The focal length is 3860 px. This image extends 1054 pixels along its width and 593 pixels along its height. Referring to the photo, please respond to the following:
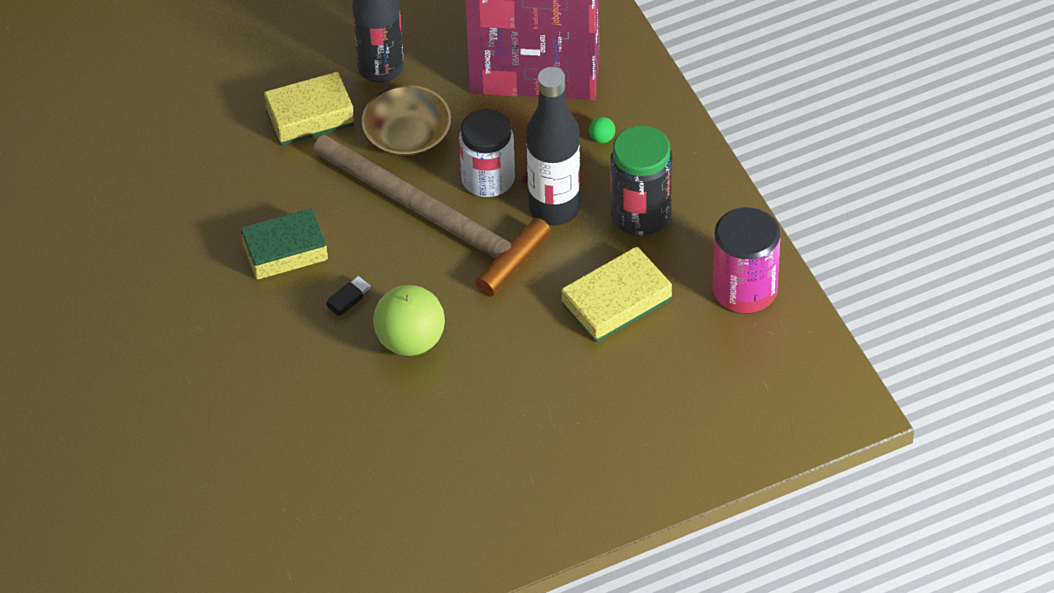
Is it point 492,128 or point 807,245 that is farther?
point 807,245

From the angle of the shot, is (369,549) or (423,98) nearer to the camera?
(369,549)

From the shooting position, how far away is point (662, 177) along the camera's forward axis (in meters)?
4.393

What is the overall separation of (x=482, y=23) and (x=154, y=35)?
0.434 metres

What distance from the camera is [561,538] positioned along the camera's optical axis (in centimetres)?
422.2

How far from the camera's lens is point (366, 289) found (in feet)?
14.504

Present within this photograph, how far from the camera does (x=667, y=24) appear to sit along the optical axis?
5691mm

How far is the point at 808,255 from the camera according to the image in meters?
5.427

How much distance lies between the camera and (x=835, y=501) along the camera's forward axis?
5.176m

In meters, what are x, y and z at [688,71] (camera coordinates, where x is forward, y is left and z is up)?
(5.636, -0.236, 0.329)

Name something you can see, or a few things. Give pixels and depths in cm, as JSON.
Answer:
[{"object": "bottle", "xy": [552, 153], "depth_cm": 437.8}, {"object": "sponge", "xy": [616, 294], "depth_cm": 438.5}]

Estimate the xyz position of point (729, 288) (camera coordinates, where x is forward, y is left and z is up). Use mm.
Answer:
(4369, -229, 9)

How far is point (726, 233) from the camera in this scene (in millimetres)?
4332

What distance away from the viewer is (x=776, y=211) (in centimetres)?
547.6

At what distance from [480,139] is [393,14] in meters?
0.207

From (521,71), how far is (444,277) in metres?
0.287

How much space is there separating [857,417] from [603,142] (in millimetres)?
484

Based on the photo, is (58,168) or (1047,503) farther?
(1047,503)
